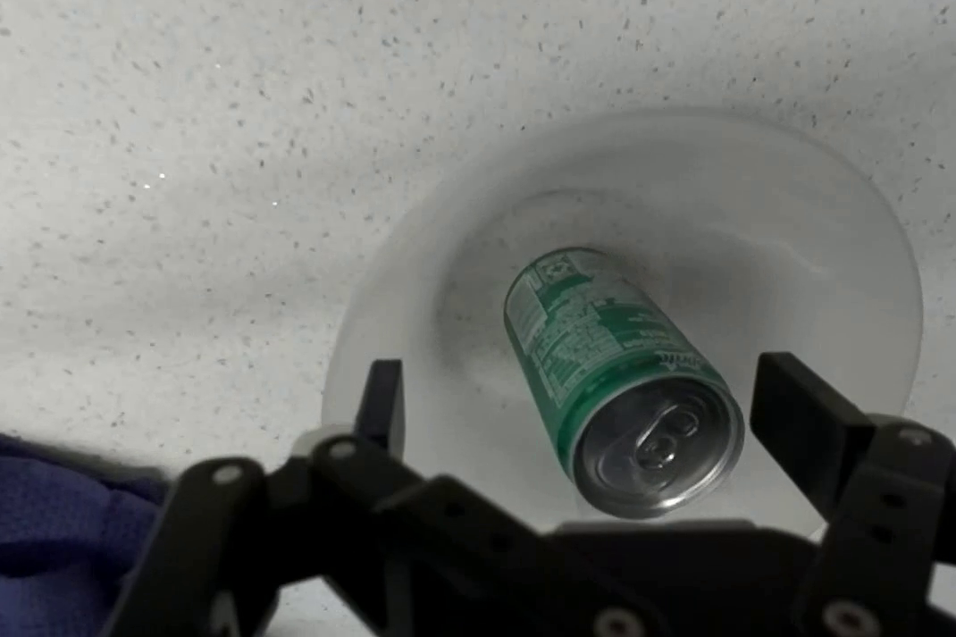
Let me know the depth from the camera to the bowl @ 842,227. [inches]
approximately 11.6 in
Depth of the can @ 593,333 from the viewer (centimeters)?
approximately 21.1 cm
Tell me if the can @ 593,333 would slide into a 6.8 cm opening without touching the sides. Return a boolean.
true
